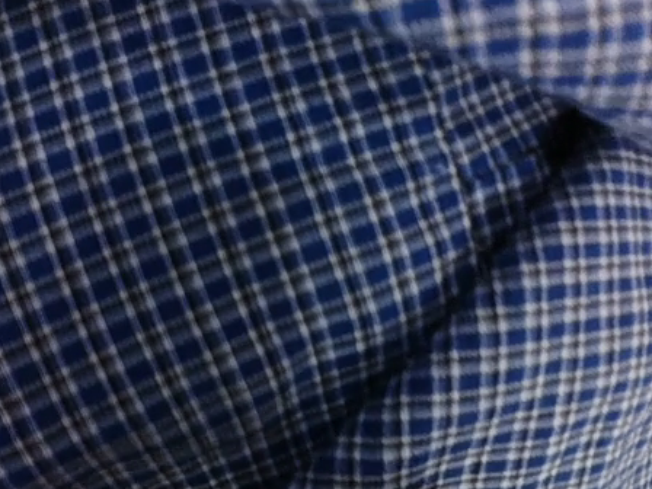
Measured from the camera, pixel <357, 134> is 88 mm away.
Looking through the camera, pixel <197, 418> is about 85 mm away.
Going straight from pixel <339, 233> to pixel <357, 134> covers 18 mm.
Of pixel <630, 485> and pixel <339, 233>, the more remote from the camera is pixel <630, 485>.
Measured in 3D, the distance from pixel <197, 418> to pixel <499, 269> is 65 mm.
